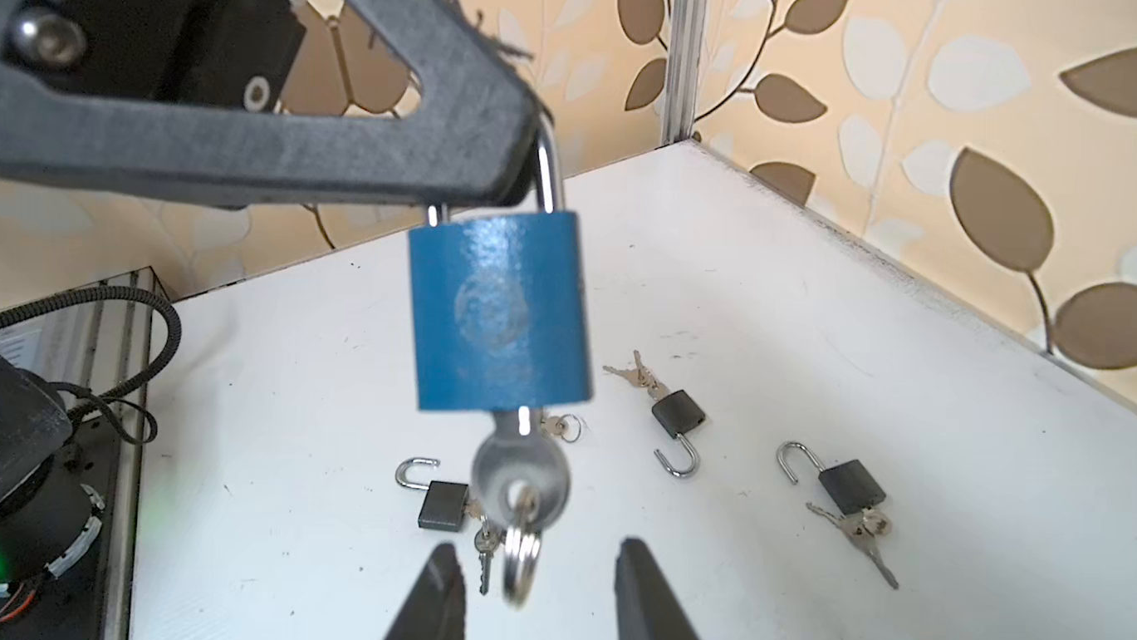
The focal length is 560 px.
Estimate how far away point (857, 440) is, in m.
0.432
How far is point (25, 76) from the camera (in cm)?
7.1
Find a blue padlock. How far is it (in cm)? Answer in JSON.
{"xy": [496, 271], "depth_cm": 7.5}
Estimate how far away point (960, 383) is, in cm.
47.0
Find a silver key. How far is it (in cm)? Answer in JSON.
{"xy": [855, 524], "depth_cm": 37.9}
